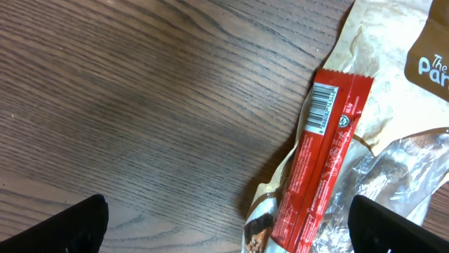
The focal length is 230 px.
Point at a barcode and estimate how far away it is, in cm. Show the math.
Position in the image: (325, 91)
Edge pixels: (314, 132), (326, 85)
Span in pixels = √((326 − 314)² + (132 − 85)²) = 49 px
Actual span ≈ 3.2 cm
Distance = focal length × actual span / span in pixels = 230 × 3.2 / 49 = 15.0 cm
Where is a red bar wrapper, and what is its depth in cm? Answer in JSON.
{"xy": [340, 91], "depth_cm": 14.5}
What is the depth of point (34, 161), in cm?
16.3
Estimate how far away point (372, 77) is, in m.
0.139
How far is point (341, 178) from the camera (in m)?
0.156
